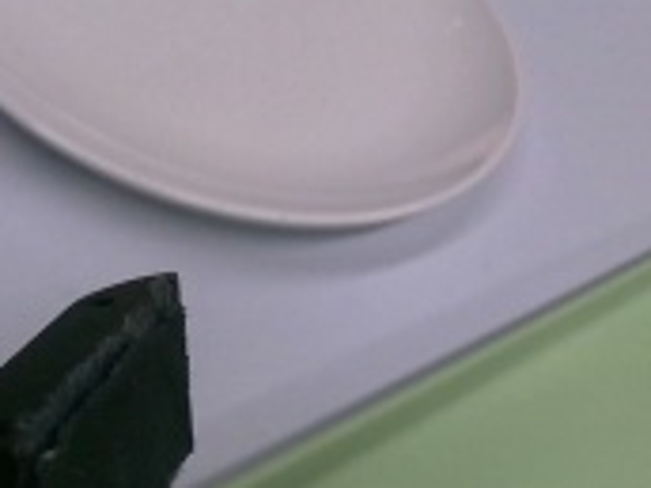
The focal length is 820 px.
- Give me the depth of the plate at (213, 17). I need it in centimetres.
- Around 30.1 centimetres
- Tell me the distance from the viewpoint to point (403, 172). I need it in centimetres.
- Around 27.8 centimetres
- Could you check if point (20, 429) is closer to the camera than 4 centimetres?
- No
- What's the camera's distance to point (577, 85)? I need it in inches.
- Around 13.9 inches
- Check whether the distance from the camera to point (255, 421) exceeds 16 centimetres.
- Yes
